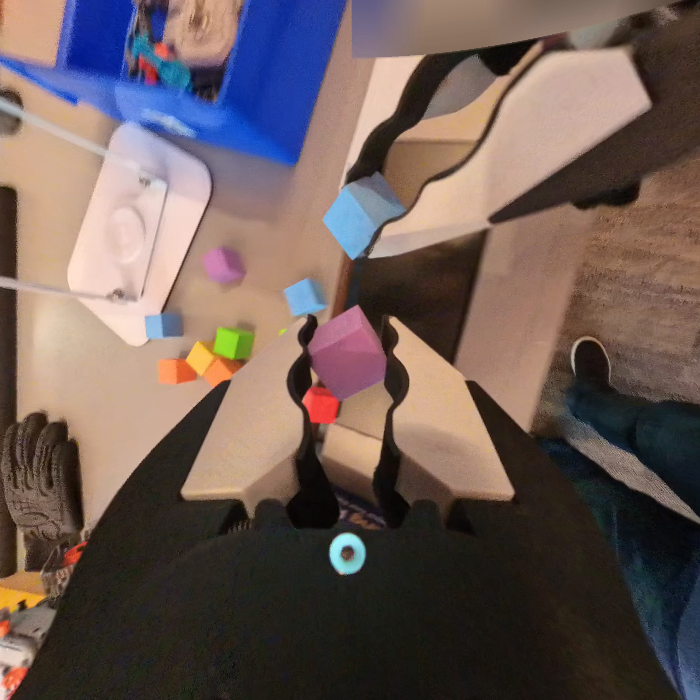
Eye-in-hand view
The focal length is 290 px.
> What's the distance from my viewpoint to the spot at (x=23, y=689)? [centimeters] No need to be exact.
around 4 cm
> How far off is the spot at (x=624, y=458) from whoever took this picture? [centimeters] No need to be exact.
around 108 cm
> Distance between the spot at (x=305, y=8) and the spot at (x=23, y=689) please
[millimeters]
around 340 mm
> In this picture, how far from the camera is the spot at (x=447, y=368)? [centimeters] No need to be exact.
around 10 cm
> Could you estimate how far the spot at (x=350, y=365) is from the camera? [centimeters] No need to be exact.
around 12 cm
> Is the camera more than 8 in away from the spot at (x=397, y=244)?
nope
